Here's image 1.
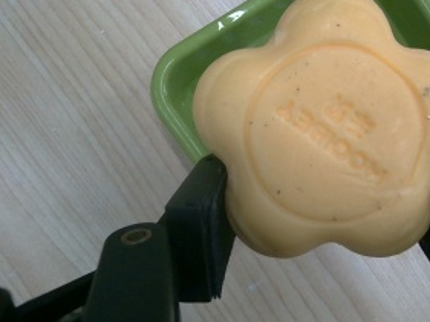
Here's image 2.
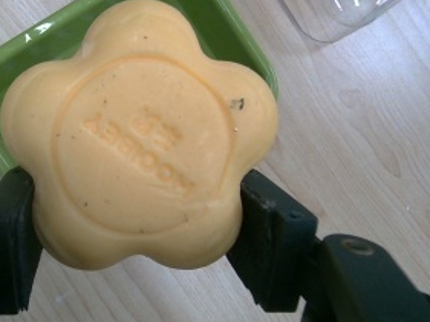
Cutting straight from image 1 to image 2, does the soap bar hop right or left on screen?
left
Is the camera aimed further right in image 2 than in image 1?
yes
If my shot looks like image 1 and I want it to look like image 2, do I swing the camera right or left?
right
